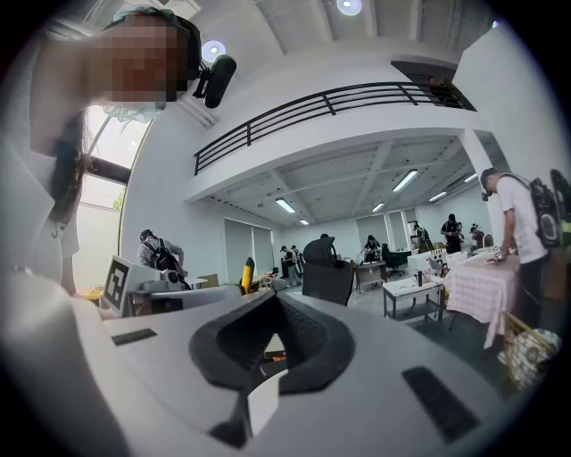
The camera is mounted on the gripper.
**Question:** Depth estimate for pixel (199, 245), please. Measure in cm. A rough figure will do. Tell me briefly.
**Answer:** Pixel (199, 245) sits 256 cm from the camera.

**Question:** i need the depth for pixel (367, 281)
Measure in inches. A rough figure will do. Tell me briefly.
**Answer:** The camera is separated from pixel (367, 281) by 113 in.

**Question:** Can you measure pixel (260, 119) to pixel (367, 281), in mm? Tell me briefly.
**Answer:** Pixel (367, 281) lies at a distance from pixel (260, 119) of about 4259 mm.

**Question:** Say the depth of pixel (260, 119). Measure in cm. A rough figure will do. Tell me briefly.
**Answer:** Looking through the camera, pixel (260, 119) is about 210 cm away.

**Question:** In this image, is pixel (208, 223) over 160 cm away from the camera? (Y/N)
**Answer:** Y.

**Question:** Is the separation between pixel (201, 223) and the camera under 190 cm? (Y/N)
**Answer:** N.

